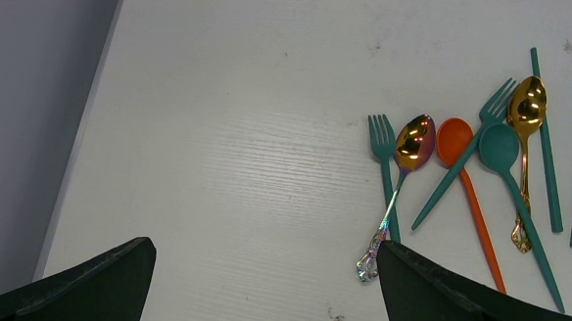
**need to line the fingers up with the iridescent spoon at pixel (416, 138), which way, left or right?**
Right

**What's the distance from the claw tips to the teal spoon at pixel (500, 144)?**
30.0 centimeters

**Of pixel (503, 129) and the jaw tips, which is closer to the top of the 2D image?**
Pixel (503, 129)

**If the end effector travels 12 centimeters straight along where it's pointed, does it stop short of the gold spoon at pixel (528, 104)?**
Yes

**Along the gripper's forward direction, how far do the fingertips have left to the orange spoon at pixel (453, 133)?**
19.2 centimeters

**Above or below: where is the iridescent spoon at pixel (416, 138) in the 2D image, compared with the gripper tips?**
Above

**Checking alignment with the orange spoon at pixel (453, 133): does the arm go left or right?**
Right

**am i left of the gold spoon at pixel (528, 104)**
Yes

